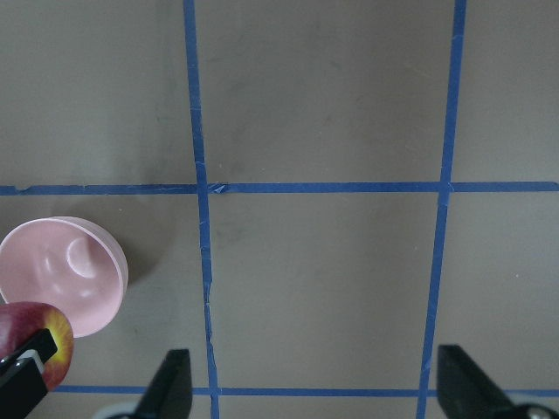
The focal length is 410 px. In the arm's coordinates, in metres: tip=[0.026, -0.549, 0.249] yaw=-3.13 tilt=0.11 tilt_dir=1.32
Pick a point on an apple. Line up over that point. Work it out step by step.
Apple: pixel (22, 319)
Where the gripper would land: (302, 217)
Error right in the image: about -0.209 m
Error up in the image: about -0.046 m
Image right, in the arm's axes = (cos(yaw), sin(yaw)) = (cos(-3.13), sin(-3.13)) = (-1.000, -0.012)
Image up, in the arm's axes = (-sin(yaw), cos(yaw)) = (0.012, -1.000)
Move = error right * image right + error up * image up = -0.209 * (-1.000, -0.012) + (-0.046) * (0.012, -1.000) = (0.208, 0.049) m
Target = tip + move = (0.026, -0.549) + (0.208, 0.049) = (0.234, -0.500) m
Length of the move = sqrt(0.208^2 + 0.049^2) = 0.214 m
Lined up already (within 0.02 m)? 0.214 >= 0.02, so no
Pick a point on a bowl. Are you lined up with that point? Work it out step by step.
Bowl: pixel (65, 262)
Where the gripper would land: (302, 217)
Error right in the image: about -0.249 m
Error up in the image: about -0.046 m
Image right, in the arm's axes = (cos(yaw), sin(yaw)) = (cos(-3.13), sin(-3.13)) = (-1.000, -0.012)
Image up, in the arm's axes = (-sin(yaw), cos(yaw)) = (0.012, -1.000)
Move = error right * image right + error up * image up = -0.249 * (-1.000, -0.012) + (-0.046) * (0.012, -1.000) = (0.248, 0.049) m
Target = tip + move = (0.026, -0.549) + (0.248, 0.049) = (0.274, -0.500) m
Length of the move = sqrt(0.248^2 + 0.049^2) = 0.253 m
Lined up (within 0.02 m)? 0.253 >= 0.02, so no
